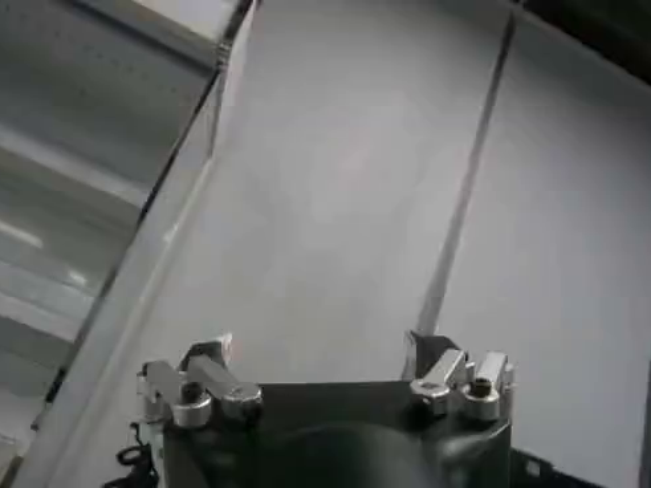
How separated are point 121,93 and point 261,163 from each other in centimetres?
55.6

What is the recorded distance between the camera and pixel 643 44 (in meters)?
2.495

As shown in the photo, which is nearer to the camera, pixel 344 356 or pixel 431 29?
pixel 344 356

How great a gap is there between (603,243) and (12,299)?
2.349m

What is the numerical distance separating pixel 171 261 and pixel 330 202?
660 millimetres

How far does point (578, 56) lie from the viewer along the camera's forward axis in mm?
2316

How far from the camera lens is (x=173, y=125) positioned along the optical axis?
1.407m

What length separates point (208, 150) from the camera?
4.928 ft

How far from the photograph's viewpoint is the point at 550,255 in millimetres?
2039

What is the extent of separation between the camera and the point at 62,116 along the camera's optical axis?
1.416m

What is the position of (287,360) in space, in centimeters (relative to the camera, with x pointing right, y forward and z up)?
(-14.3, 161.5, -42.9)

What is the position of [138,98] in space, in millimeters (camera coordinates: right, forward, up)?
(-578, 1341, 448)

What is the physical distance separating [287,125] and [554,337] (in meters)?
1.491

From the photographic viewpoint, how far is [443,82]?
2046mm

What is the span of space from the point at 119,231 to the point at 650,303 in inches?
93.26

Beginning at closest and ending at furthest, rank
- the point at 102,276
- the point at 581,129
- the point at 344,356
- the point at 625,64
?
1. the point at 102,276
2. the point at 344,356
3. the point at 581,129
4. the point at 625,64

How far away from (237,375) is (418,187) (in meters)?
1.070

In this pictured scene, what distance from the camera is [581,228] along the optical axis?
2.110 metres

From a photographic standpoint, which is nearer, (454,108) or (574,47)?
(454,108)

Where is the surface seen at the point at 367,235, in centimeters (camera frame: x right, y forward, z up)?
(17.2, 180.9, 3.5)

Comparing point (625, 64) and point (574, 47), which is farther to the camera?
point (625, 64)

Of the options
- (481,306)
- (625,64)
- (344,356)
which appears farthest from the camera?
(625,64)

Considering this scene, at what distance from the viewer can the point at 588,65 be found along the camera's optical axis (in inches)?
91.28
